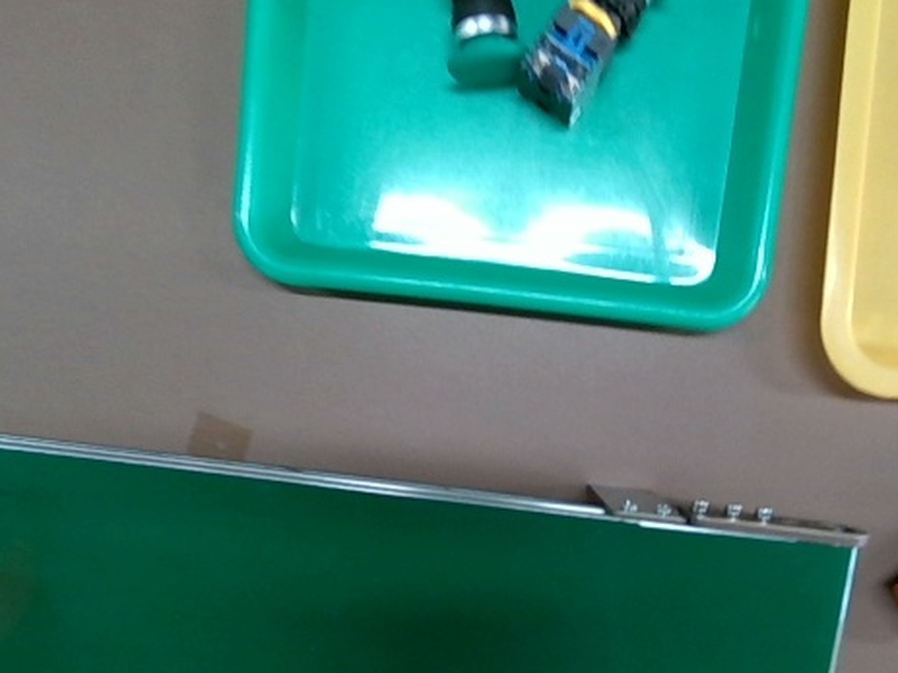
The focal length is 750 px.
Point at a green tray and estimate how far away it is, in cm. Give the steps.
Position in the image: (390, 181)
Opposite edges: (244, 118), (784, 155)
Size in the image = √((784 − 244)² + (155 − 118)²) = 541 px
True size ≈ 25.0 cm
Depth = focal length × true size ÷ size in the image = 750 × 25.0 ÷ 541 = 34.7 cm
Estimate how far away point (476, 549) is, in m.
0.319
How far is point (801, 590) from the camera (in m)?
0.326
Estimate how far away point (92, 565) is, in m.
0.319
